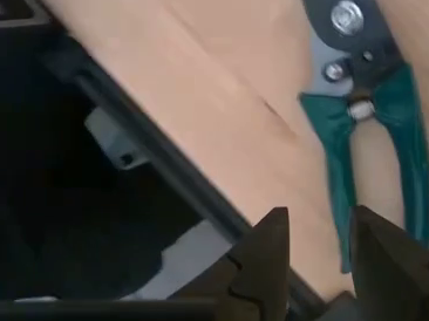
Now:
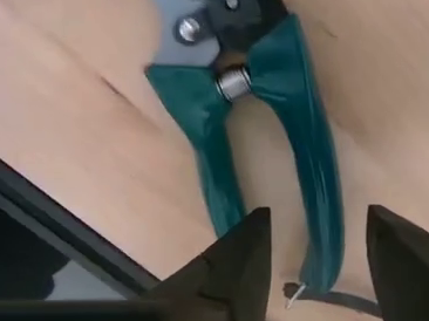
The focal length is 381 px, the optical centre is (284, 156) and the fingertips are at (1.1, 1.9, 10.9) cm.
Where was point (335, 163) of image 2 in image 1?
out of view
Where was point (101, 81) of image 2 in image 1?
[263, 103]
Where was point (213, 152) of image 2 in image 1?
[341, 159]
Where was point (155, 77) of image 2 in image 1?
[303, 102]
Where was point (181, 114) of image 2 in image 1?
[320, 129]
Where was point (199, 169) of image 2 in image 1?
[328, 172]
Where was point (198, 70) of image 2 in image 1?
[336, 99]
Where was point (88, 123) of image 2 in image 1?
[249, 132]
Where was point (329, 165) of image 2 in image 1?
[426, 175]
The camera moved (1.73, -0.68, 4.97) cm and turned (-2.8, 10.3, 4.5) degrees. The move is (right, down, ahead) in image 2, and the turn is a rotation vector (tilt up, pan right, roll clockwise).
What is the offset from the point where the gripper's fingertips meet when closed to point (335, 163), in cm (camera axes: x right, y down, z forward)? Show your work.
Same point in image 1: out of view, so can't triangulate
Depth by eye ≈ 13.0 cm
Right of the camera = (x − centre x) × depth ÷ focal length = (335 − 284) × 13.0 ÷ 381 = 1.7 cm
Down from the camera = (y − centre y) × depth ÷ focal length = (163 − 156) × 13.0 ÷ 381 = 0.2 cm
From the fingertips = (right, down, depth) − fingertips = (1.7, 0.2, 13.0) − (1.1, 1.9, 10.9) = (0.6, -1.7, 2.1) cm
Between the fingers? no
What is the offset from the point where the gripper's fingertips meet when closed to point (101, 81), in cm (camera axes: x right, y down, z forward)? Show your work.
Same point in image 1: (263, 103)
Lens distortion: small
Without the rotation = (263, 103) rotated by (2.8, -10.3, -4.5) degrees = (187, 87)
Shift in x = 187 − 101 = 86 px
Pixels from centre = 187 − 284 = -97 px
Depth = (focal length × move right − pixels from centre × move ahead) ÷ shift = (381 × 1.73 − (-97) × 4.97) ÷ 86 = (659.13 − (-482.09)) ÷ 86 = 1141.22 ÷ 86 = 13.3 cm
Right of the camera = (x − centre x) × depth ÷ focal length = (101 − 284) × 13.3 ÷ 381 = -6.4 cm
Down from the camera = (y − centre y) × depth ÷ focal length = (81 − 156) × 13.3 ÷ 381 = -2.6 cm
From the fingertips = (right, down, depth) − fingertips = (-6.4, -2.6, 13.3) − (1.1, 1.9, 10.9) = (-7.5, -4.5, 2.4) cm
Between the fingers? no
